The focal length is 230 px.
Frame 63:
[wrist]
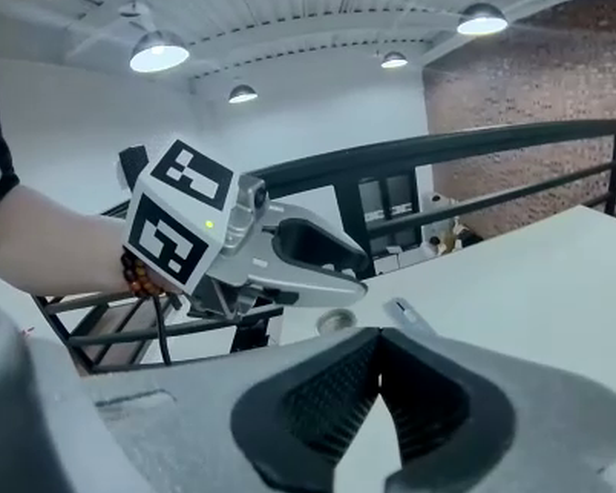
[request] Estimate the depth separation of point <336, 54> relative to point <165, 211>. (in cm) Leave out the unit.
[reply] 358.4
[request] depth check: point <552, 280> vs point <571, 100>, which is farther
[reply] point <571, 100>
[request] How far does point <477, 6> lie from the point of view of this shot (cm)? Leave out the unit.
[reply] 91.4
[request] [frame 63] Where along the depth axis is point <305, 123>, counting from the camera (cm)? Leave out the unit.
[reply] 445.7
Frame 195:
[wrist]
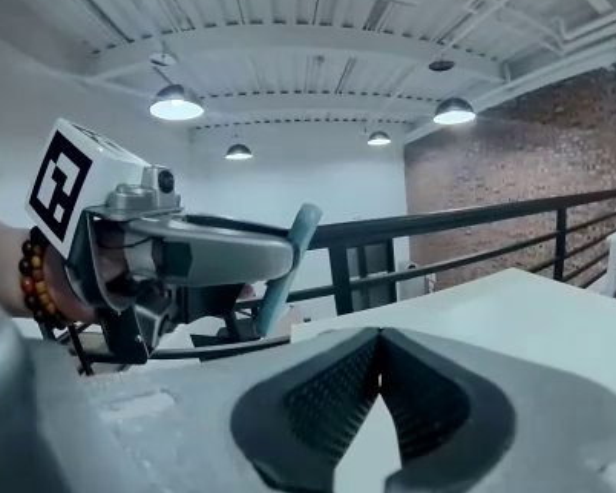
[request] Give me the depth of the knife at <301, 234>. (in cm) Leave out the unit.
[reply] 15.8
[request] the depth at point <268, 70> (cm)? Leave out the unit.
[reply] 263.1
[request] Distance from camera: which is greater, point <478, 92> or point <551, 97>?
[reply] point <478, 92>
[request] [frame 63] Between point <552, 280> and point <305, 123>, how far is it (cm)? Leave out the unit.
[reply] 496.4
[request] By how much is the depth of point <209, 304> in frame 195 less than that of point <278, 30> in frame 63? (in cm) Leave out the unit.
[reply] 240.8
